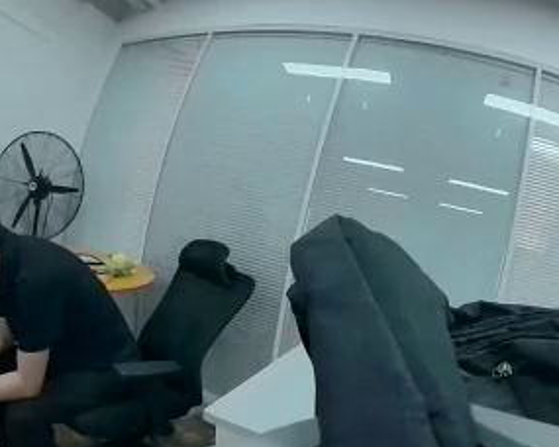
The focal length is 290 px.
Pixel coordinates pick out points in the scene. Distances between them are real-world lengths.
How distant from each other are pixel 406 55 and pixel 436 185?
31.23 inches

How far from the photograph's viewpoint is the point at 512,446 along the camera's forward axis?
0.051 m

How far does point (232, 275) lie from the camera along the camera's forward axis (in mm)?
1407

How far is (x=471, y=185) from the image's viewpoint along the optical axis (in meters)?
1.241

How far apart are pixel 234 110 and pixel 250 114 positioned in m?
0.122

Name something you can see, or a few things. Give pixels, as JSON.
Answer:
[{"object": "glass wall", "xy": [267, 216]}]

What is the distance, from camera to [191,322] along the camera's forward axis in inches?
52.05

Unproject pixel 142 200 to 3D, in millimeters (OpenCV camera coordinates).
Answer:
(-932, -160, 2131)

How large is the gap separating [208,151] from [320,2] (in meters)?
1.170

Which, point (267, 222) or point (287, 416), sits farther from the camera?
point (267, 222)

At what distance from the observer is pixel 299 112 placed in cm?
170.5

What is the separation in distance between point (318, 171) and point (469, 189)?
795mm

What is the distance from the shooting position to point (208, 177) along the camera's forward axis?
1.902 metres

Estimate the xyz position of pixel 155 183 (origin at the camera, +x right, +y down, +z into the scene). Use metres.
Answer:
(-0.821, -0.267, 2.092)

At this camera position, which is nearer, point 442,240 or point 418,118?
point 442,240

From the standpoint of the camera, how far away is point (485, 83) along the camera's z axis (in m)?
1.272

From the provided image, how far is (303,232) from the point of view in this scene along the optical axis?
1.586m

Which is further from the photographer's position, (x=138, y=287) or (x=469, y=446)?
(x=138, y=287)
